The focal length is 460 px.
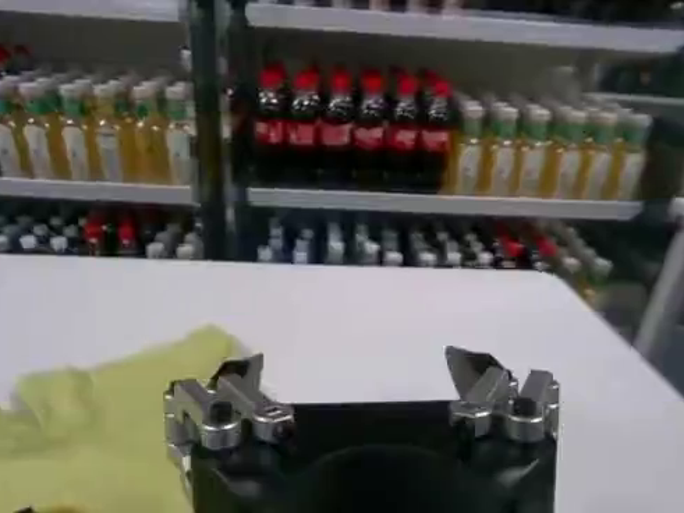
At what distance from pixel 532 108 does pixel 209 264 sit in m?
0.82

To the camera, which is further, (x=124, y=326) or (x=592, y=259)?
(x=592, y=259)

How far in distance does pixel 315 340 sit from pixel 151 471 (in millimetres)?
166

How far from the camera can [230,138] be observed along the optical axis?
0.89 meters

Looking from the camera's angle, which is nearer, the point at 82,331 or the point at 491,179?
the point at 82,331

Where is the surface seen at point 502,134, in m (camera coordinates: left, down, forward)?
(-0.344, -0.261, 0.990)

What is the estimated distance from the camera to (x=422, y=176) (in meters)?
1.04

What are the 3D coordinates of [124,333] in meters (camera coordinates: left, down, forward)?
(0.185, 0.066, 0.392)

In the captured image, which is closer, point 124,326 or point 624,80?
point 124,326

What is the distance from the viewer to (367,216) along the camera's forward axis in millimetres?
1235

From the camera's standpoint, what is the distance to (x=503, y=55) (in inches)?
47.94

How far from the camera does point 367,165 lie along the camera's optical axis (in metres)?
1.03

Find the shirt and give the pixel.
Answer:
(78,420)

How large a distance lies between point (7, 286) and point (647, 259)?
118.4 centimetres

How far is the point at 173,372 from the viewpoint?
35.1 cm

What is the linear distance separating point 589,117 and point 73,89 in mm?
1094

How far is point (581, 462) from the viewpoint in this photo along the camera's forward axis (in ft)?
0.96

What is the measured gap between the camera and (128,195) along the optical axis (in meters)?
1.00
